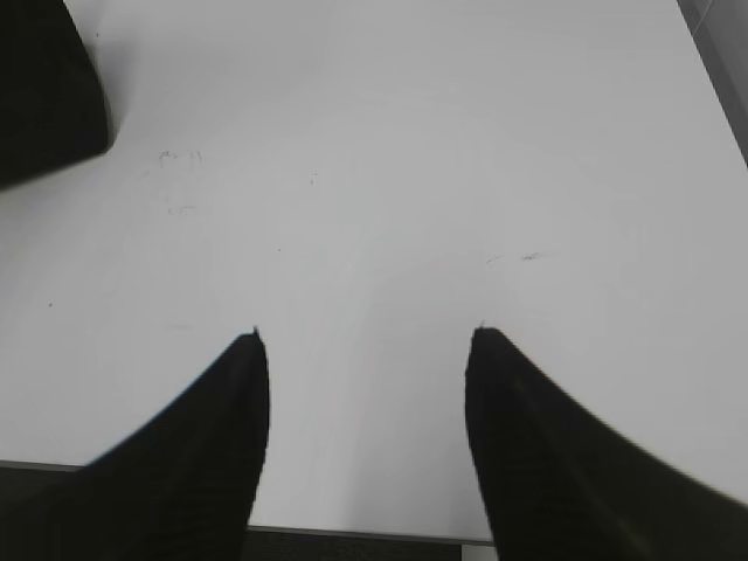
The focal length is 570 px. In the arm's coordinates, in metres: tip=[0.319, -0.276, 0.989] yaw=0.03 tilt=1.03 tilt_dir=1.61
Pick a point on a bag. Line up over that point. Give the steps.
Bag: at (47, 95)
Where the gripper would land: (372, 544)
Gap right in the picture ≈ -0.223 m
Gap up in the picture ≈ 0.283 m
Picture right, in the arm's axes = (cos(yaw), sin(yaw)) = (cos(0.03), sin(0.03)) = (1.000, 0.030)
Picture up, in the arm's axes = (-sin(yaw), cos(yaw)) = (-0.030, 1.000)
Move = gap right × picture right + gap up × picture up = -0.223 × (1.000, 0.030) + 0.283 × (-0.030, 1.000) = (-0.231, 0.276) m
New position = tip + move = (0.319, -0.276) + (-0.231, 0.276) = (0.088, 0.000) m
Distance to move = √((-0.231)² + 0.276²) = 0.360 m
Lined up before moving (within 0.02 m)? 0.360 ≥ 0.02, so no
